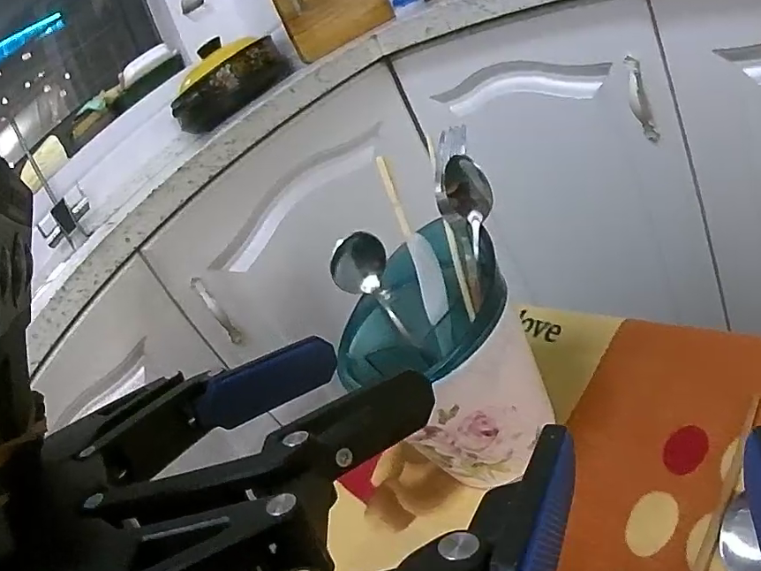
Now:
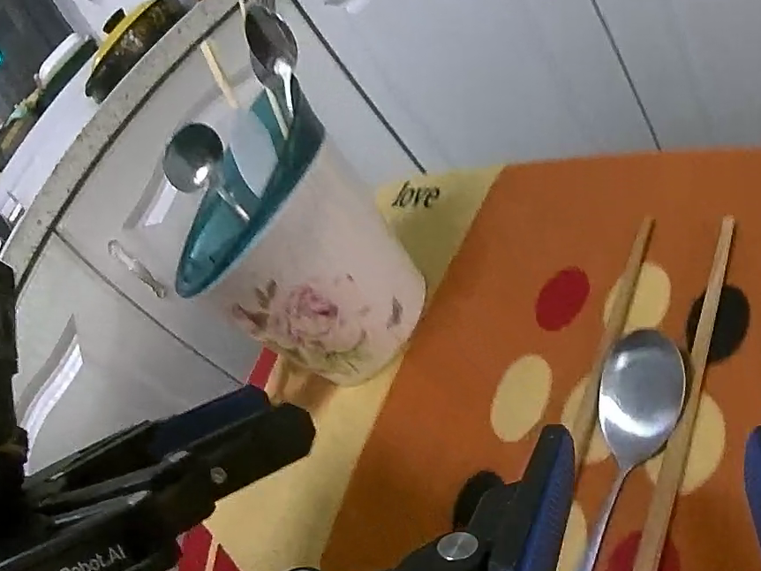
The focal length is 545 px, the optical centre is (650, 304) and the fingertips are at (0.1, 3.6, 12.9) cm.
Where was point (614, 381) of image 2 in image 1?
[732, 521]
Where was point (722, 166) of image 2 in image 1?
out of view
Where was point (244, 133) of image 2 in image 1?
[422, 260]
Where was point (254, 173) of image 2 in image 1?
[430, 299]
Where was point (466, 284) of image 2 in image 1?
[597, 421]
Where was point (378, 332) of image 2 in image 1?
[521, 452]
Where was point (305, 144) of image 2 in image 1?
[493, 292]
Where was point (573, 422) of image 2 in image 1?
[698, 548]
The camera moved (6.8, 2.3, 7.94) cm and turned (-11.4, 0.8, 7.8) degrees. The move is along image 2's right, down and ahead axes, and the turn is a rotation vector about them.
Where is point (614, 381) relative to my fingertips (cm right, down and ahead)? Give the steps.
Same point in image 1: (732, 521)
Lens distortion: too large to triangulate
Depth ≈ 20.8 cm
Right of the camera = (x - centre x) * depth / focal length = (614 - 650) * 20.8 / 545 = -1.4 cm
Down from the camera = (y - centre y) * depth / focal length = (381 - 304) * 20.8 / 545 = 2.9 cm
From the fingertips = (right, down, depth) - fingertips = (-1.4, 2.9, 20.8) - (0.1, 3.6, 12.9) = (-1.5, -0.7, 7.9) cm
If I closed now, would that point be between the fingertips? no
